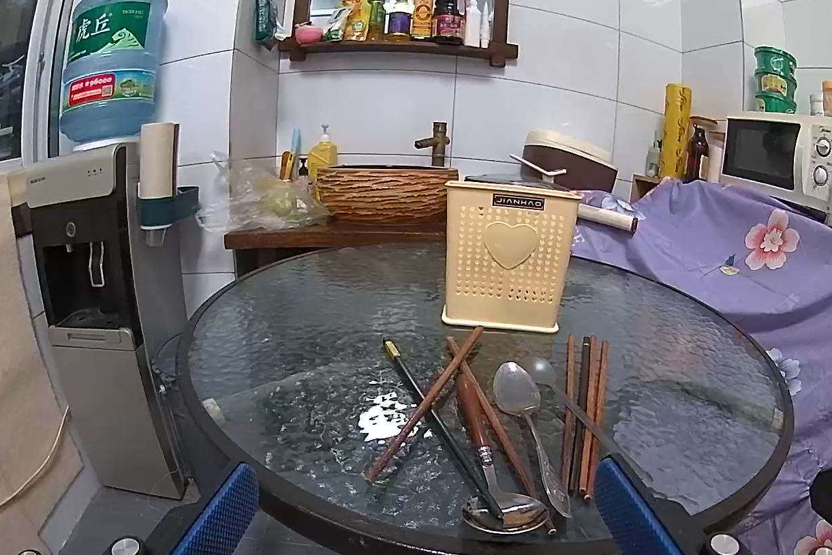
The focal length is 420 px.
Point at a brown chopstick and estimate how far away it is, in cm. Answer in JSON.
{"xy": [449, 371], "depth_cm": 34.8}
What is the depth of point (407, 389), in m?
0.347
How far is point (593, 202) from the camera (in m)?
0.980
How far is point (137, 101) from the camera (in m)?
0.672
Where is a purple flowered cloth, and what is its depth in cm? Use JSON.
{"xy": [771, 254], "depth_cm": 70.0}
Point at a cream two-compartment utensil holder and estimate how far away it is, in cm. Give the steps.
Pixel: (510, 236)
Opposite edges: (446, 251), (568, 261)
Apparent span = sqrt((568 - 446)^2 + (261 - 251)^2) = 122 px
Actual span ≈ 13.1 cm
Depth = focal length * actual span / apparent span = 420 * 13.1 / 122 = 45.1 cm
